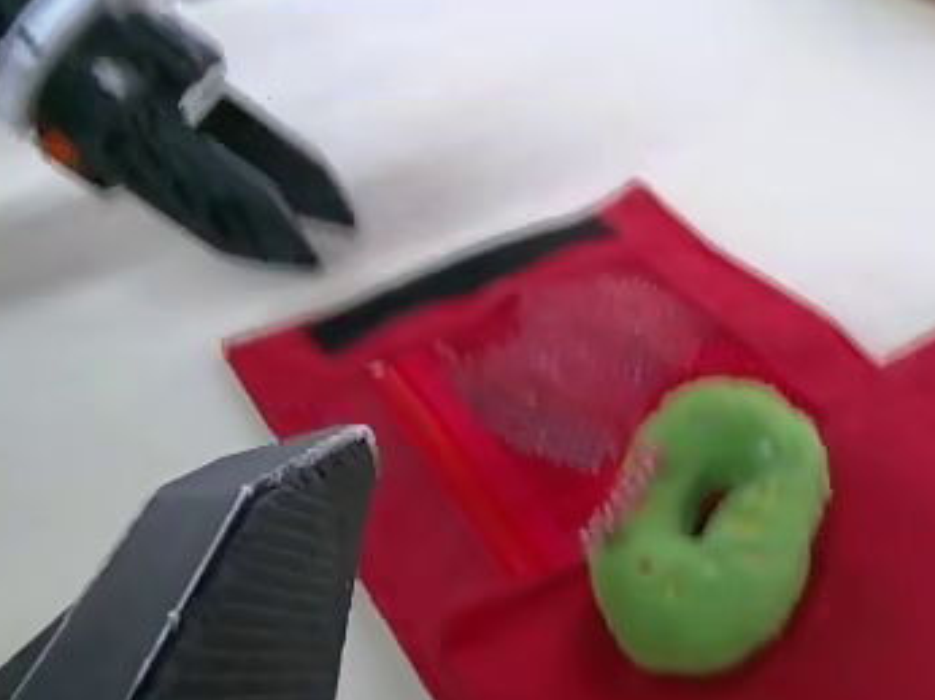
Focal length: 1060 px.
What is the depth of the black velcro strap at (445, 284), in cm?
41.6
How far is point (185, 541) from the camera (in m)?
0.071
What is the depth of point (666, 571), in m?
0.250
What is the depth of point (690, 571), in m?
0.249
